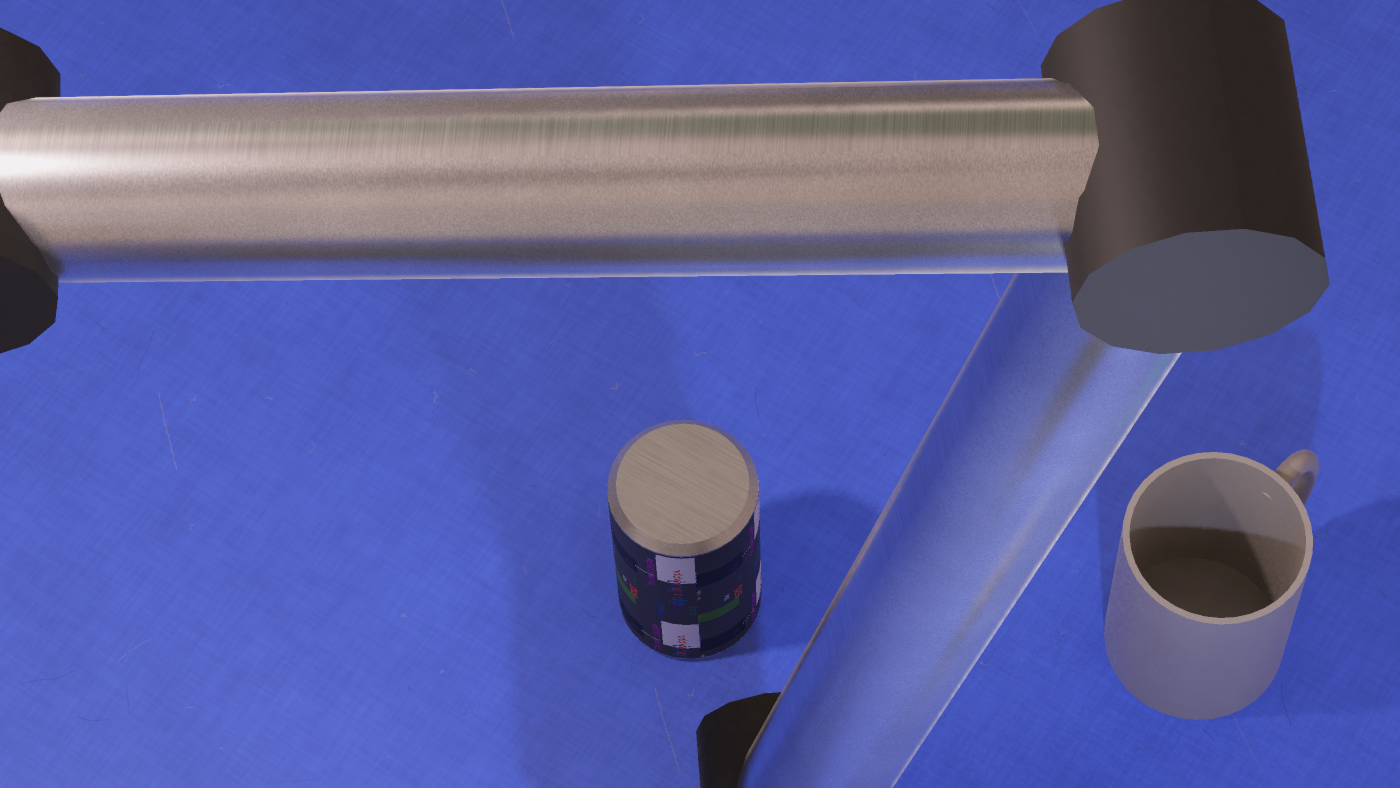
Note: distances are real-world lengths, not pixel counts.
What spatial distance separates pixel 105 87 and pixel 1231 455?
60.6 centimetres

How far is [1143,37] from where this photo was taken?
1.03 metres

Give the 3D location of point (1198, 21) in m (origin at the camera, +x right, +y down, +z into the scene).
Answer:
(0.141, -0.105, 1.028)

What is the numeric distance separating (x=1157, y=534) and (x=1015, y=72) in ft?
0.92

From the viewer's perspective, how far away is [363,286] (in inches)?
69.76

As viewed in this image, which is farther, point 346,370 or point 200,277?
point 346,370

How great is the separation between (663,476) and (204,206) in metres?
0.54

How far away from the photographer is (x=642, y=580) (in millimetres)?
1610

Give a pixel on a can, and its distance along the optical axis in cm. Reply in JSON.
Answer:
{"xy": [686, 538], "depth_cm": 157.2}

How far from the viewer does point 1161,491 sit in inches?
63.50

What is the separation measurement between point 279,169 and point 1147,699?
707mm

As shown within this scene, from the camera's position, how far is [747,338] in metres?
1.75

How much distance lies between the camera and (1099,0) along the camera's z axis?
1.84m

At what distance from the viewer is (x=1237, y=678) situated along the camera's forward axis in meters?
1.62

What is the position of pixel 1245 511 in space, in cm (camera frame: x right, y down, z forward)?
(24.5, 5.3, 163.4)

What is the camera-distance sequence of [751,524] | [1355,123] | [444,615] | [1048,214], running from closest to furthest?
[1048,214] → [751,524] → [444,615] → [1355,123]

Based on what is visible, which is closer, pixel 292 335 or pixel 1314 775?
pixel 1314 775

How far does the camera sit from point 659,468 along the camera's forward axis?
158.7 centimetres
